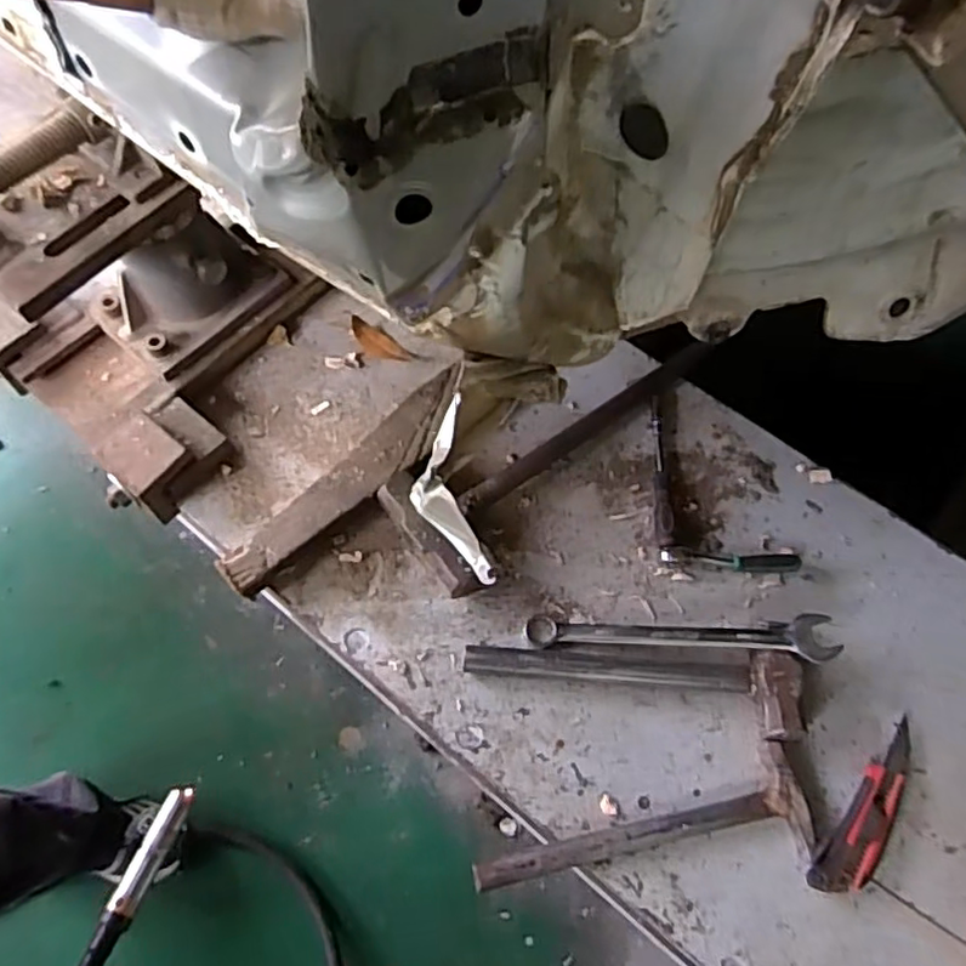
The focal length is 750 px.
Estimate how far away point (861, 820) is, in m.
0.671
